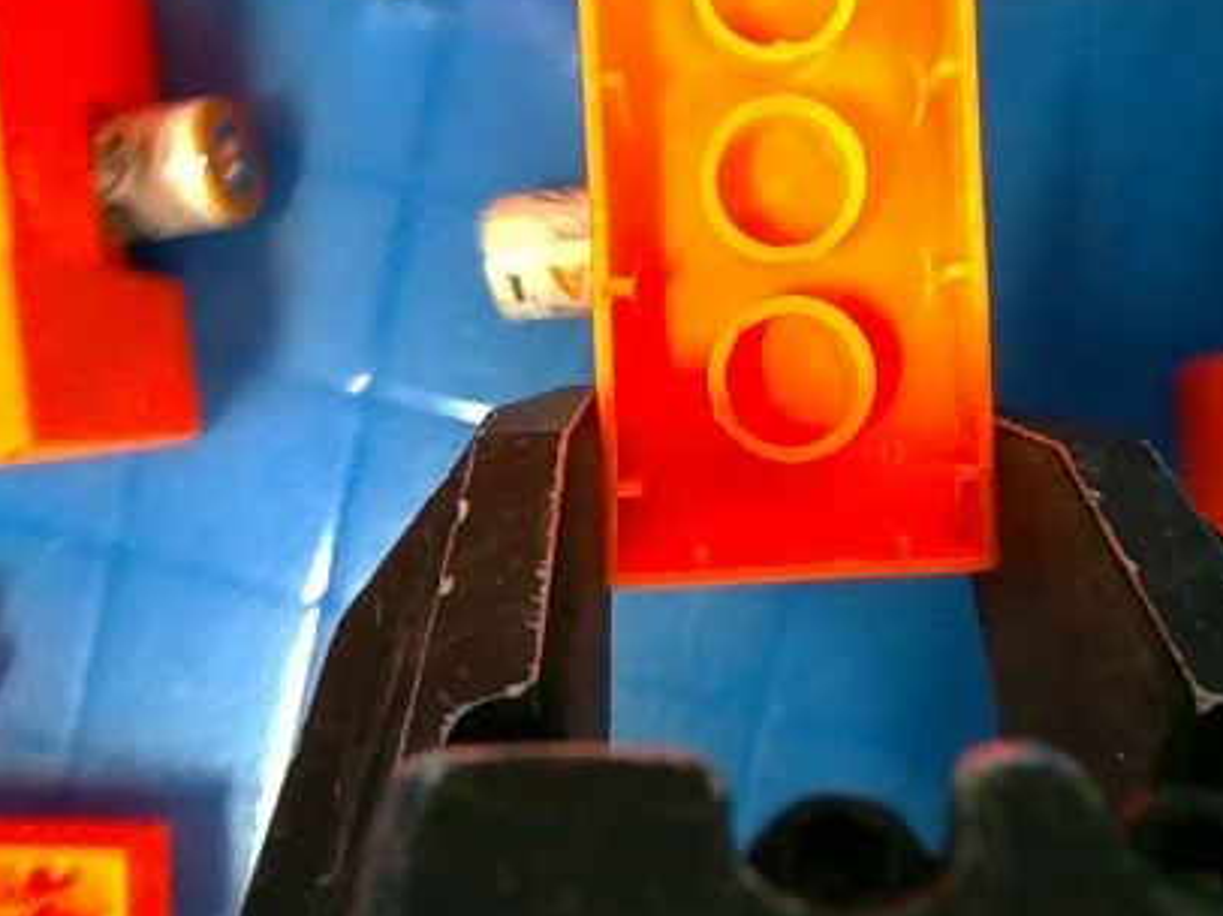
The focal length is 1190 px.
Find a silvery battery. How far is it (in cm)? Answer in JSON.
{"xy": [537, 236], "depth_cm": 10.6}
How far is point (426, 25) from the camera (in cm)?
13.0
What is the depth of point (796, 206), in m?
0.102
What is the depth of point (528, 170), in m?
0.123
